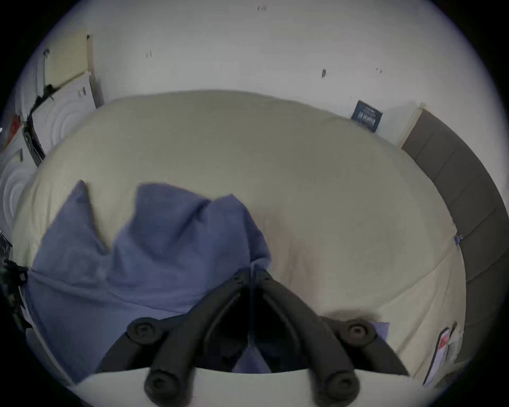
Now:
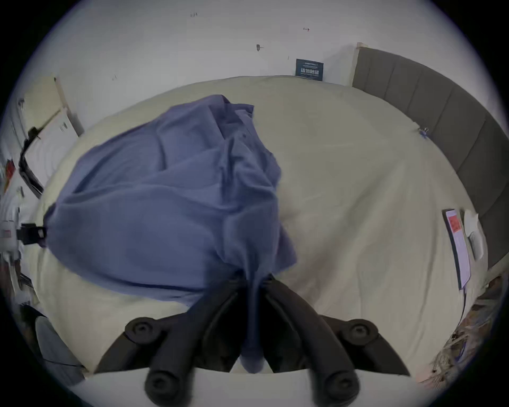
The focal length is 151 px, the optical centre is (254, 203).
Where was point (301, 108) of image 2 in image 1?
[382, 213]
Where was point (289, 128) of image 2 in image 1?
[376, 263]
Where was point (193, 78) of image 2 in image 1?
[239, 88]
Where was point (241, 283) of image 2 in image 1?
on the gripper
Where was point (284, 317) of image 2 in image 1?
on the gripper
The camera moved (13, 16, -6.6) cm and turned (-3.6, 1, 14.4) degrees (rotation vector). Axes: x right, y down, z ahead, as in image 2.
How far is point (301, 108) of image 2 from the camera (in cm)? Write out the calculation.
In image 1: (382, 213)
Lens distortion: too large to triangulate
Depth by eye ≈ 28.9 cm
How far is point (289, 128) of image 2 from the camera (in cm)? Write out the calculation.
In image 1: (376, 263)
Lens distortion: too large to triangulate
Depth by eye ≈ 23.4 cm
